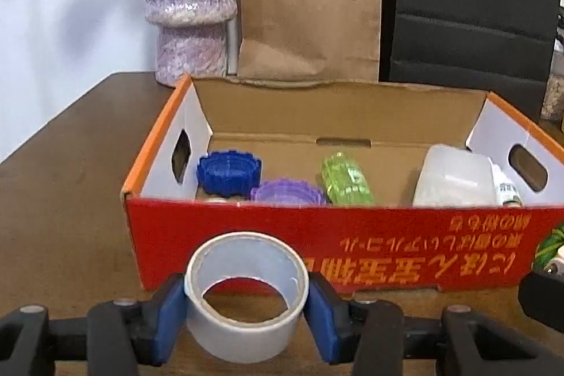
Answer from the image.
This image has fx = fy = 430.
Is the white tape roll narrow enough to fit in the gripper, which opens to 0.06 m? Return a boolean.
true
If a person carried the white tape roll to the mottled ceramic vase, would they be moving it farther from the camera or closer to the camera?
farther
quick one: does the red cardboard box at (392, 244) move right or left to get to the white tape roll?
left
to bring the red cardboard box at (392, 244) to the mottled ceramic vase, closer to camera or farther from camera?
farther
Direction check: does moving the mottled ceramic vase to the red cardboard box at (392, 244) mean going left or right in the image?
right
Compared to the mottled ceramic vase, is the white tape roll down or up on screen?
down
If the red cardboard box at (392, 244) were slid to the mottled ceramic vase, which way would it move in the image, down or up?
up
